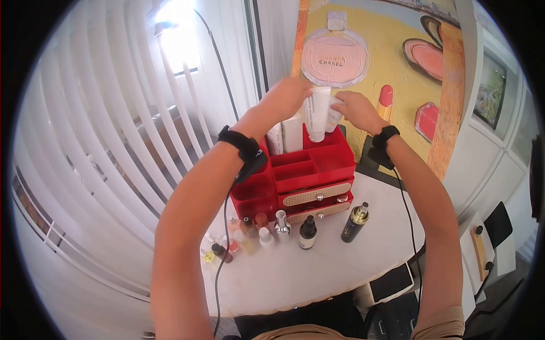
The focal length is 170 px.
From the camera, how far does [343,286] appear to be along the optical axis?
38.7 cm

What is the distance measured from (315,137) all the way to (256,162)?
21.9 centimetres

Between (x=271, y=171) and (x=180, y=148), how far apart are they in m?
0.480

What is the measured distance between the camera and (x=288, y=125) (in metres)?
0.430

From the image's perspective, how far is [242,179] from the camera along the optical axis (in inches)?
11.50

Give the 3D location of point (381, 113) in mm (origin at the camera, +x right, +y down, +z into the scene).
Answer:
(504, -321, 707)

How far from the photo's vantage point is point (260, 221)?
0.438 m

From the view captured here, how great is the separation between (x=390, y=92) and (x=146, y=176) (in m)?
1.224

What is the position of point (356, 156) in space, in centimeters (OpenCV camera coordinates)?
(41.1, -11.7, 85.3)

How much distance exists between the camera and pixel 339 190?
46.4cm

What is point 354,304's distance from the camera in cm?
54.7

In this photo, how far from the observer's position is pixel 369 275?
39.1 centimetres

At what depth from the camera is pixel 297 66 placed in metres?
0.853

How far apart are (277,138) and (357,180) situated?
1.176 feet

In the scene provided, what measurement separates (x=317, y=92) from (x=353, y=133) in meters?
0.573

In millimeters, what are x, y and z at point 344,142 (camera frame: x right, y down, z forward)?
(184, -101, 459)

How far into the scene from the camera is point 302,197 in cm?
45.1
